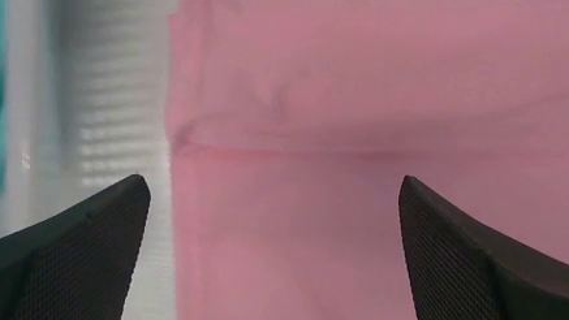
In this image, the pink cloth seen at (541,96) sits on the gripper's right.
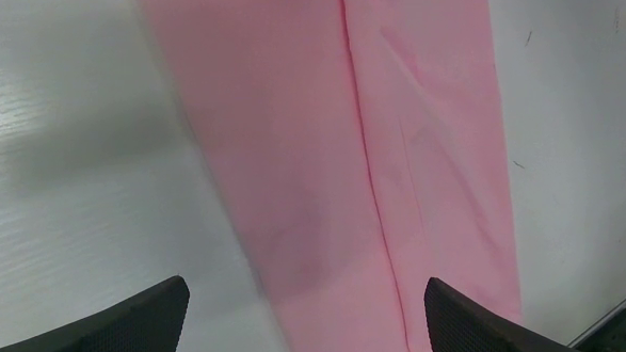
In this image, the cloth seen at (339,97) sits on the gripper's right.
